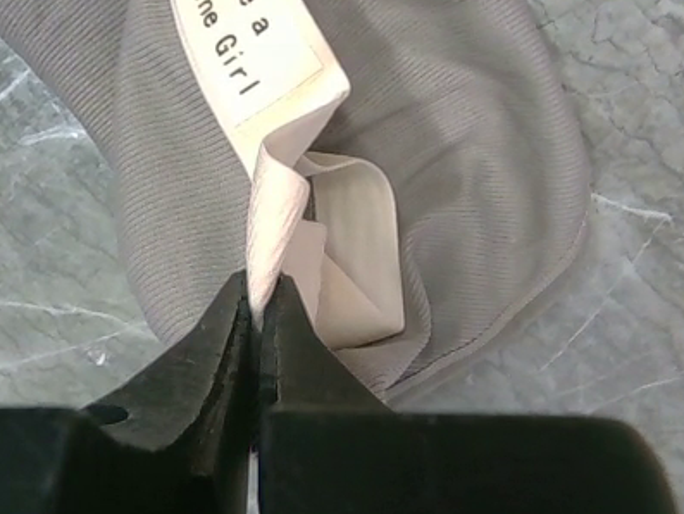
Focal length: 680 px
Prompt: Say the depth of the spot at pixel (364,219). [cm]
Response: Roughly 20.8 cm.

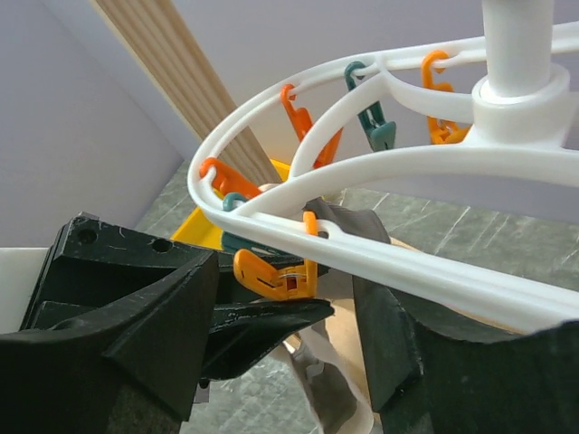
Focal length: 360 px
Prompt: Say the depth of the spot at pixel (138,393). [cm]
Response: Roughly 7.5 cm.

